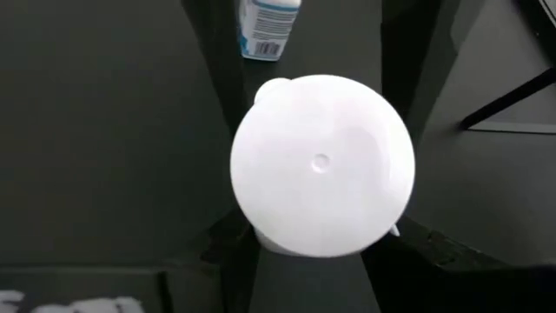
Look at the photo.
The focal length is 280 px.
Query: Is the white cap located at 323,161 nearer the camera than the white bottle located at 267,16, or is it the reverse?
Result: the white cap
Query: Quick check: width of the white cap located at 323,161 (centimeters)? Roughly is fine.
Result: approx. 4 centimeters
